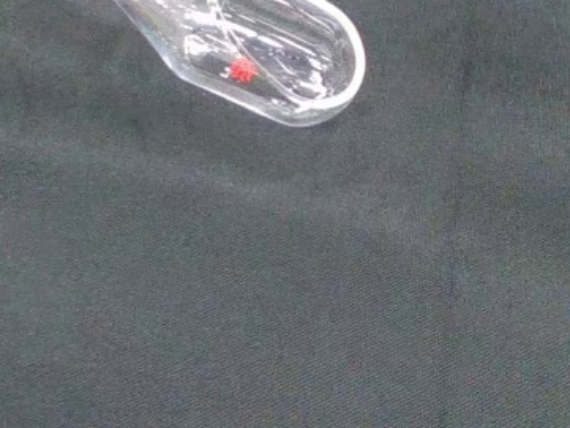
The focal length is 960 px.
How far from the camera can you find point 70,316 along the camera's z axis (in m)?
0.240

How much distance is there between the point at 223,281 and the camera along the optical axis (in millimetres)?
249

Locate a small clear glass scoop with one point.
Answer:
[234, 41]

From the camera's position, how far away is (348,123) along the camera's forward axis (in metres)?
0.275

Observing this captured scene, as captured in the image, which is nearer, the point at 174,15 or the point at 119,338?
the point at 119,338

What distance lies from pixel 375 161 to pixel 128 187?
0.226ft

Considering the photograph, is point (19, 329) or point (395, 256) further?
point (395, 256)

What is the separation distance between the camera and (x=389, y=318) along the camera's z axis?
0.252 meters

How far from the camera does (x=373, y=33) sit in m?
0.290

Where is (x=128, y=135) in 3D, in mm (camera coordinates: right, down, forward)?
(-43, -22, 263)

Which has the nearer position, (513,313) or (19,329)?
(19,329)

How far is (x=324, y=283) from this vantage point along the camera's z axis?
9.97 inches

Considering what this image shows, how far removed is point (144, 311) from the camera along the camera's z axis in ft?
0.798

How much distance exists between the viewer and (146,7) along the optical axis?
0.270m

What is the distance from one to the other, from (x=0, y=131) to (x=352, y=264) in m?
0.101

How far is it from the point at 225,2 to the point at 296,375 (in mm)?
103

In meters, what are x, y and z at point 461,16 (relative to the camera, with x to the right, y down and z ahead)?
(0.054, -0.061, 0.297)

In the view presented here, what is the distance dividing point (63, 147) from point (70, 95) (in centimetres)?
1.7
